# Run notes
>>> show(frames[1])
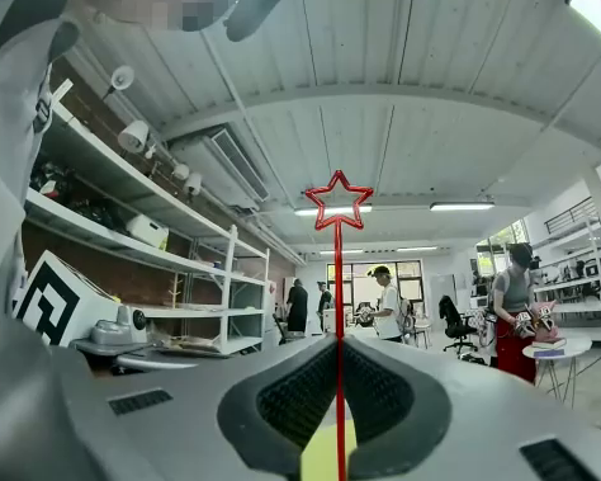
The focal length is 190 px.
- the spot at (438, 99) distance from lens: 1.25 metres
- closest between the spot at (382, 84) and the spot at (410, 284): the spot at (382, 84)
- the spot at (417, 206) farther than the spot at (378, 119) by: 1.24 metres
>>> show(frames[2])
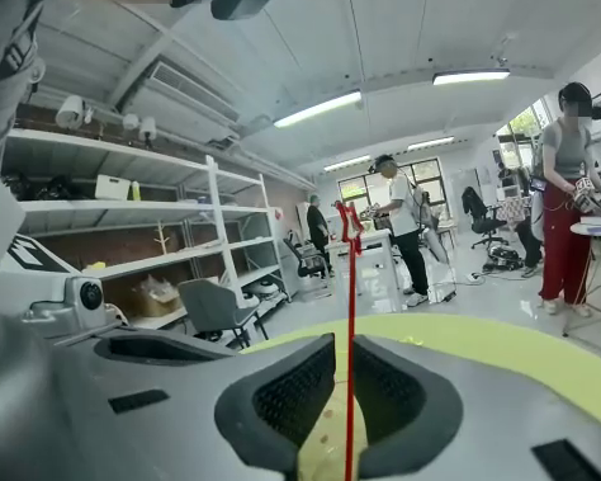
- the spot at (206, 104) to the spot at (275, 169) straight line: 2.10 metres
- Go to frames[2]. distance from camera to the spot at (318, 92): 2.21 metres
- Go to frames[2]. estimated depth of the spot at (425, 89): 2.05 metres
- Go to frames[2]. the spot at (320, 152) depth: 3.95 metres
